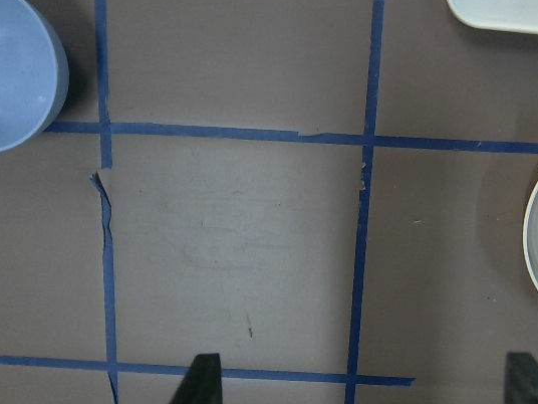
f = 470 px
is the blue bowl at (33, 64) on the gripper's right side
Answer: nope
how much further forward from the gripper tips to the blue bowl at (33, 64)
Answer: 0.260 meters
